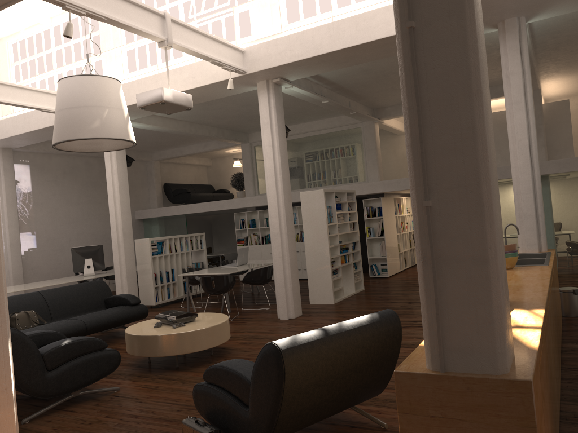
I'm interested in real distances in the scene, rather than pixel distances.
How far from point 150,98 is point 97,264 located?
874cm

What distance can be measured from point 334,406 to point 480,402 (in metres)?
1.97

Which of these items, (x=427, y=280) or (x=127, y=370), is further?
(x=127, y=370)

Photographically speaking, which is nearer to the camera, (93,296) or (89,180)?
(93,296)

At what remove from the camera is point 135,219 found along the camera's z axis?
19.9 m

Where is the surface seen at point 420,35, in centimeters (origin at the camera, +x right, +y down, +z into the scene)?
(70, -95, 264)

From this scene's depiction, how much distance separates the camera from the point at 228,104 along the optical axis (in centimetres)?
1358

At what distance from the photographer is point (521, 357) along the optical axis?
9.06 feet

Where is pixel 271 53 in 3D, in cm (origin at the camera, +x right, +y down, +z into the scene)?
(-33, -310, 953)

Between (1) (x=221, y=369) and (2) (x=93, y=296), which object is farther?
(2) (x=93, y=296)

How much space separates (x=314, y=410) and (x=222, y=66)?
6919mm

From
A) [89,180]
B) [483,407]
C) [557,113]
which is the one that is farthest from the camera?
[89,180]

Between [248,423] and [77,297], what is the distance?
285 inches

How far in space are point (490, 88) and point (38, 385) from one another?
1335cm

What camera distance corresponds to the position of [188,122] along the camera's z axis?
15.3 m

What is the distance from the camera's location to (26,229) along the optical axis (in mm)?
15879

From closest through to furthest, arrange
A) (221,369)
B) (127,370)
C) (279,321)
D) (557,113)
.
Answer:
(221,369), (127,370), (279,321), (557,113)

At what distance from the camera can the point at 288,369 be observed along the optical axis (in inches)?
146

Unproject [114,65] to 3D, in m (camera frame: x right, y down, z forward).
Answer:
(-4.54, -3.94, 13.02)

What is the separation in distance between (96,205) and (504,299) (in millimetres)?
17717

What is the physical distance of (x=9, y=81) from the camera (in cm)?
1525

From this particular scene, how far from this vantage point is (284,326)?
9.75m

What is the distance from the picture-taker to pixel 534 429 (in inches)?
94.8
